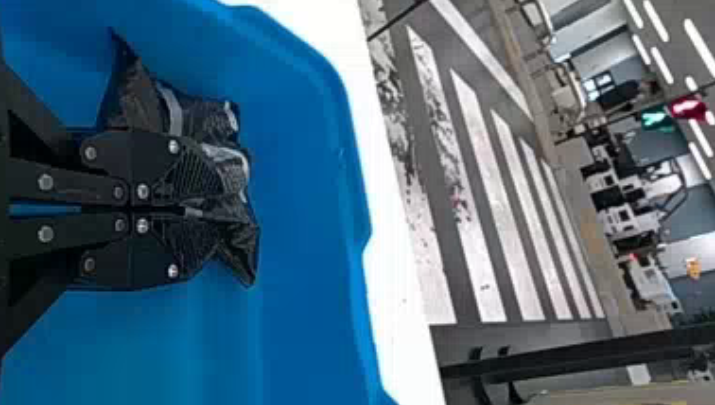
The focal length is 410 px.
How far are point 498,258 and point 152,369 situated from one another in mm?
2936

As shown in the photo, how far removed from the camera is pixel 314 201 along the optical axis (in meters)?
0.243

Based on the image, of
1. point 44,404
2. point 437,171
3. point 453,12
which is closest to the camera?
point 44,404

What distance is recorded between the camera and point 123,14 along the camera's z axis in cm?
19.0

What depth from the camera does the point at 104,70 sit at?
213mm

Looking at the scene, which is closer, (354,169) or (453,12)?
(354,169)

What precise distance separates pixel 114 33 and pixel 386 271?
266mm

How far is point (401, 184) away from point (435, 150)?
661 mm

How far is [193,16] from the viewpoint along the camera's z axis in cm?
20.0

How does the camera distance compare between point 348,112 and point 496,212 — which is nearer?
point 348,112

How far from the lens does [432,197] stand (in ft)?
7.897

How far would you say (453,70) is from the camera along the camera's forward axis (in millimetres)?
3707

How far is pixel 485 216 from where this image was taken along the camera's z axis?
9.836 ft

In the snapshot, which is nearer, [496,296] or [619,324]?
[496,296]

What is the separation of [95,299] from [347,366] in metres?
0.119

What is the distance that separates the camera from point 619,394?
6.501 ft

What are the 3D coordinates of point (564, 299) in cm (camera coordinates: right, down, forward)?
(196.2, 92.6, 389.1)

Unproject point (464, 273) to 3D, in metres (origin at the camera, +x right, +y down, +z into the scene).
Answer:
(0.616, 0.410, 2.376)

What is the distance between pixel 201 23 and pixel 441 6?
4.600 m

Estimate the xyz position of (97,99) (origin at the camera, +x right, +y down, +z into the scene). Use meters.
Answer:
(-0.133, -0.053, 0.208)

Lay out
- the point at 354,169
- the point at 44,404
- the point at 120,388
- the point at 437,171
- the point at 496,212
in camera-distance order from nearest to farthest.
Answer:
1. the point at 44,404
2. the point at 120,388
3. the point at 354,169
4. the point at 437,171
5. the point at 496,212

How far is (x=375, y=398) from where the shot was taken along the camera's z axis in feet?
0.646

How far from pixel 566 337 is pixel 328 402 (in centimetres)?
393.7
